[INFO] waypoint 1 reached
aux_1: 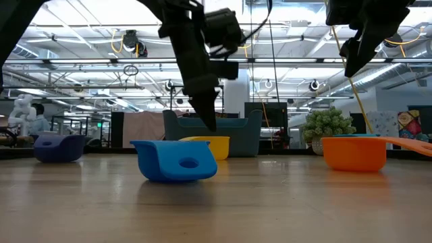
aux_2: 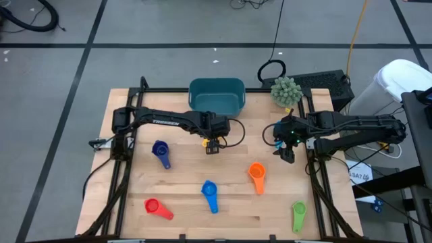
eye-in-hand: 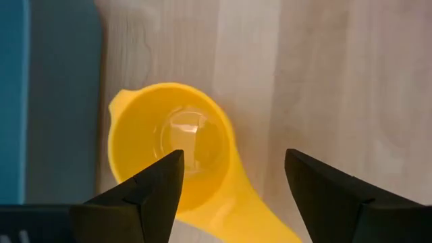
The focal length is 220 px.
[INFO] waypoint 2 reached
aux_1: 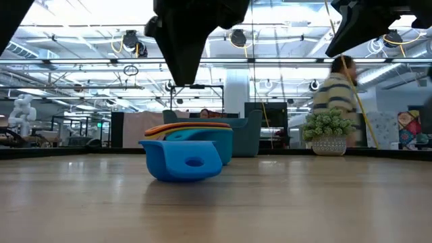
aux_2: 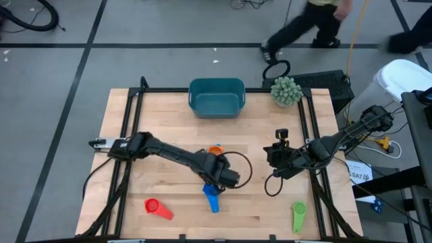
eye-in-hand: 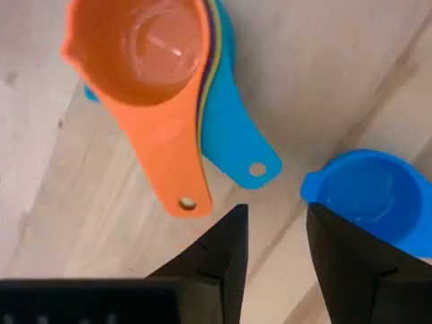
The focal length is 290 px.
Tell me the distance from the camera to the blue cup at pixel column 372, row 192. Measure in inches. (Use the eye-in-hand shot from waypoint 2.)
7.3 inches
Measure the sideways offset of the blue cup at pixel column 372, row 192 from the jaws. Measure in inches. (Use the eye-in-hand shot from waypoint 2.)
right by 2.6 inches
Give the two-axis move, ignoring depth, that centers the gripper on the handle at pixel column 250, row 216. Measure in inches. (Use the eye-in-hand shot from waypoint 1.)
right by 0.3 inches, then down by 1.4 inches
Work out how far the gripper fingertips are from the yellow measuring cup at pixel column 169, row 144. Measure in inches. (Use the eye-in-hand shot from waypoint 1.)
3.0 inches
